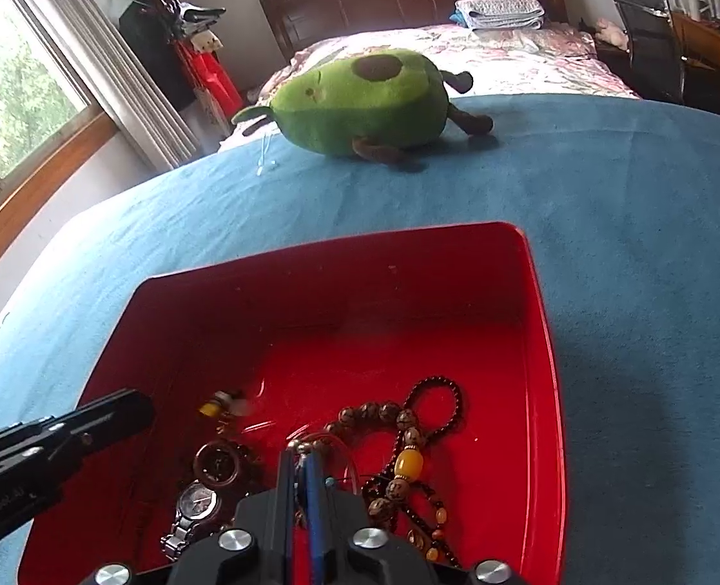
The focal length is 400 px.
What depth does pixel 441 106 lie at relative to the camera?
35.6 centimetres

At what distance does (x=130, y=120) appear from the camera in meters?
1.542

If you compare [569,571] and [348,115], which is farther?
[348,115]

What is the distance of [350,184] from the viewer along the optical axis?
0.375 m

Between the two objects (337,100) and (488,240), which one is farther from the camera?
(337,100)

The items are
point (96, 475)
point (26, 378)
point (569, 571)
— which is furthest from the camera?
point (26, 378)

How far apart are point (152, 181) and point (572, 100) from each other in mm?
675

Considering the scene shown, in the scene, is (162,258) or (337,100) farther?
(162,258)

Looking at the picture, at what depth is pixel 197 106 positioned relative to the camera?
1989 mm

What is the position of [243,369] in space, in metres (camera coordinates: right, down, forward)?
(-0.079, 0.052, 0.258)

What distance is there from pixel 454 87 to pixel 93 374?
17.41 inches

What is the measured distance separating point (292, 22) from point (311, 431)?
2.657 m

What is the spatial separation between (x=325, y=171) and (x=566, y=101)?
31.1 cm

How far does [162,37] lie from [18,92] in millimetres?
853

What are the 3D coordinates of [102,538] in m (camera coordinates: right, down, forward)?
(-0.161, 0.152, 0.175)

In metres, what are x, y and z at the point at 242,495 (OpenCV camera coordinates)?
(-0.064, 0.111, 0.192)

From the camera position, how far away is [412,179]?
350 mm

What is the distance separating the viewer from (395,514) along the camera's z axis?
16.2cm

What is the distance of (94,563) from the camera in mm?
163

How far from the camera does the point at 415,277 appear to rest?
0.718ft

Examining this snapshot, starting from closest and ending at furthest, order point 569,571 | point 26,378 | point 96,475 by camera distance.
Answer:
1. point 569,571
2. point 96,475
3. point 26,378

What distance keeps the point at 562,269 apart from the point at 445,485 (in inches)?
6.13

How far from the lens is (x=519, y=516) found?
0.151 m
